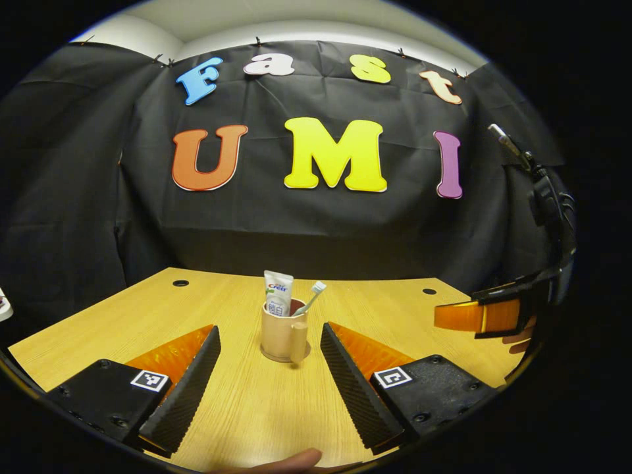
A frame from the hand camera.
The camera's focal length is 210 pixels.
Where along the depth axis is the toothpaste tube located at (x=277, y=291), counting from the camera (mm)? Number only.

307

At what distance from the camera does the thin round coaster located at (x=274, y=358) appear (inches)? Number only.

12.0

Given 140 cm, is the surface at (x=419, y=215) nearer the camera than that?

Yes.

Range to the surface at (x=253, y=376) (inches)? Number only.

10.0

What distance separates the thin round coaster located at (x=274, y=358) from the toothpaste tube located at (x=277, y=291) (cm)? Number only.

14.4

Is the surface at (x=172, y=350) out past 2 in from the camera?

Yes.

